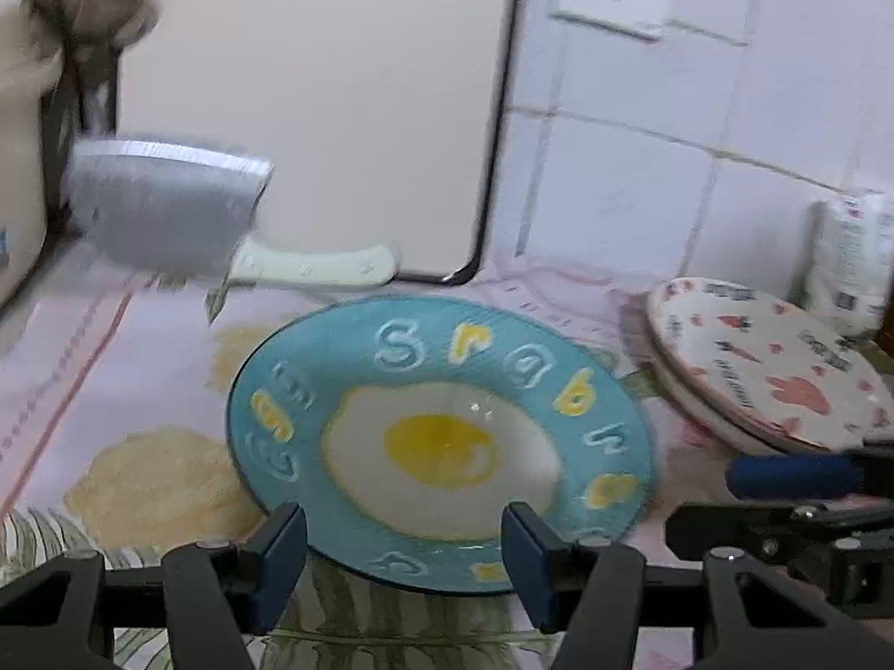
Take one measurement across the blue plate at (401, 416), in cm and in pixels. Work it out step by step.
Actual size ~ 19.0 cm
Edges: (231, 392), (647, 498)
Size in the image = sqrt((647 - 231)**2 + (498 - 392)**2) = 429 px
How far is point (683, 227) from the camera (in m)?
0.466
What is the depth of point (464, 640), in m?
0.213
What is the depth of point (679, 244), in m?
0.475
